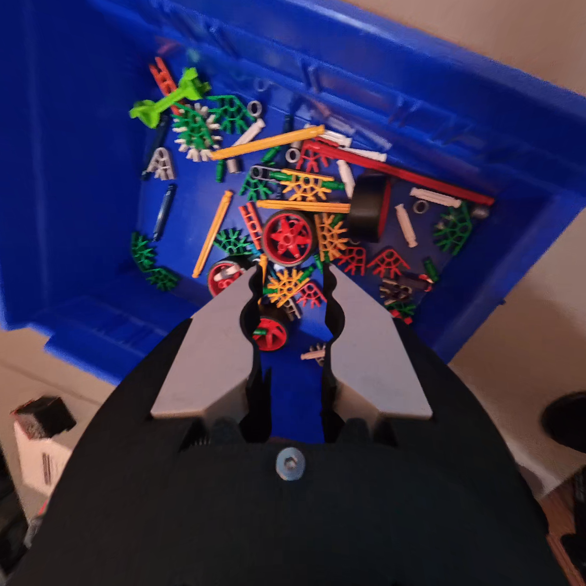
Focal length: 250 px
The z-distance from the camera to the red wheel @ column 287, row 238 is 19 cm.
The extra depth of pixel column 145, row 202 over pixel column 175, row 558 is 18 cm.
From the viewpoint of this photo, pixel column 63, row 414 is 37 cm away.
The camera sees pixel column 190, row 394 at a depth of 7 cm.
